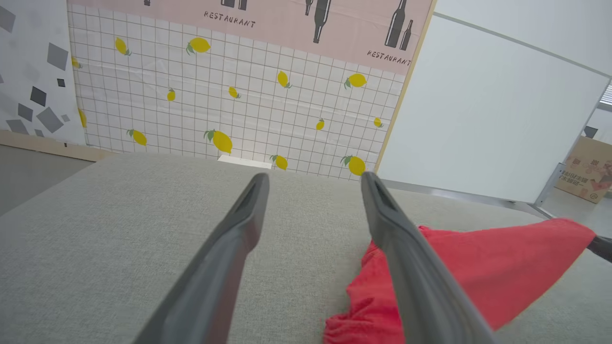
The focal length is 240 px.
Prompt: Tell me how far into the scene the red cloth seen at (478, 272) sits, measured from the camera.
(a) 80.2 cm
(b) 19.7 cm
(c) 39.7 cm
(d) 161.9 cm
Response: b

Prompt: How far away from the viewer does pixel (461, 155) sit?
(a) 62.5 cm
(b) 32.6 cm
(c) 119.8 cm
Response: c

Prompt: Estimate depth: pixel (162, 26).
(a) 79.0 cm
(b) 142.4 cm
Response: a

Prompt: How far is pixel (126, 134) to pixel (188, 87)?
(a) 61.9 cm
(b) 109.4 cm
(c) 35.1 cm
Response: c

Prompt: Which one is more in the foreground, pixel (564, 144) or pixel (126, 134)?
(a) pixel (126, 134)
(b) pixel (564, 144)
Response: a

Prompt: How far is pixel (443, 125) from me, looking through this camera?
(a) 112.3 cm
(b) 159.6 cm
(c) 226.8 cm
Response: a

